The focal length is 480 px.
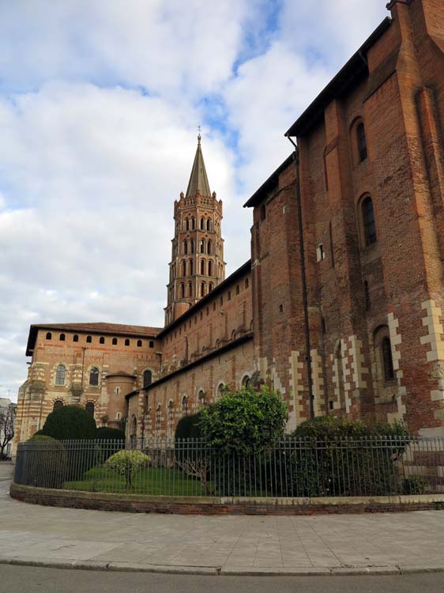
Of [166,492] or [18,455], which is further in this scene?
[18,455]

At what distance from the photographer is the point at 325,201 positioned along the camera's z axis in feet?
69.9

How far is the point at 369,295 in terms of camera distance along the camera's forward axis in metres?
17.7

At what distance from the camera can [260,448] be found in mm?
12258

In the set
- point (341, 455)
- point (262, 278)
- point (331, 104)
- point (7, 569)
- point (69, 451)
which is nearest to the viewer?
point (7, 569)

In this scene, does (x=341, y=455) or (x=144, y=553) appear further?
(x=341, y=455)

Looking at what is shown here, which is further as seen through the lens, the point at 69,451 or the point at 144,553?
the point at 69,451

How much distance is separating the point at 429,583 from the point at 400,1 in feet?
61.2

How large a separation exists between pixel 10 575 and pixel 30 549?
1370mm

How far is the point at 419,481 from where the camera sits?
40.2ft

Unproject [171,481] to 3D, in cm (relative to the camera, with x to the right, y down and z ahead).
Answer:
(-176, 646, 1669)

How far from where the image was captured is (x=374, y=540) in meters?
7.89

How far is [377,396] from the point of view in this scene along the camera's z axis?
16406mm

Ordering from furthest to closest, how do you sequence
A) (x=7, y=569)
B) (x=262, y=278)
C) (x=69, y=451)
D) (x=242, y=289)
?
1. (x=242, y=289)
2. (x=262, y=278)
3. (x=69, y=451)
4. (x=7, y=569)

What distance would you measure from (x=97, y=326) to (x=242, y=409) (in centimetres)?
4388

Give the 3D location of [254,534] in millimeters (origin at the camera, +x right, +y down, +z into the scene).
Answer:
(594, 4304, 8641)

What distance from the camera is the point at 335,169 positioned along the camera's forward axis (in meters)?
19.7

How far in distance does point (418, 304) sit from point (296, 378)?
7262 millimetres

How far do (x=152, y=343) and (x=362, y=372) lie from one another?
40.5 metres

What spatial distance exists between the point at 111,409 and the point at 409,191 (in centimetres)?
4338

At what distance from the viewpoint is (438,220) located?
48.4 feet

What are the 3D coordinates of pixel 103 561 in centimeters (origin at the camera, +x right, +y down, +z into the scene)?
(-168, 377, 677)

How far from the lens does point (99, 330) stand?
175ft
